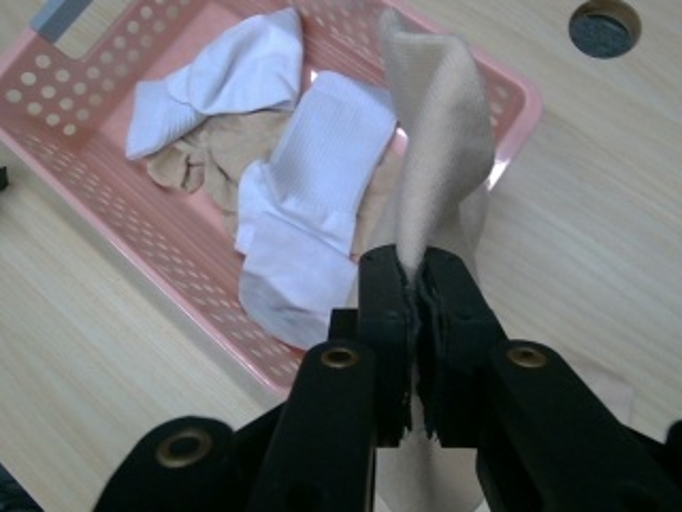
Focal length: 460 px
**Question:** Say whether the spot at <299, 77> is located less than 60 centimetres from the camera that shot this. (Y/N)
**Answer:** Y

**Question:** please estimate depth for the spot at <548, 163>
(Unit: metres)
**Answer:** 0.314

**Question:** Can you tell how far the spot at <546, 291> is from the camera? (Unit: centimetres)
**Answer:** 29.9

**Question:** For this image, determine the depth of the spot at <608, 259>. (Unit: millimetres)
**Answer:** 295

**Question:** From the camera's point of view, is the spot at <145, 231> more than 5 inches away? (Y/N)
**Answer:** Y

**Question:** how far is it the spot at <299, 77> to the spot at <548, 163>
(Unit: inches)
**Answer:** 7.4

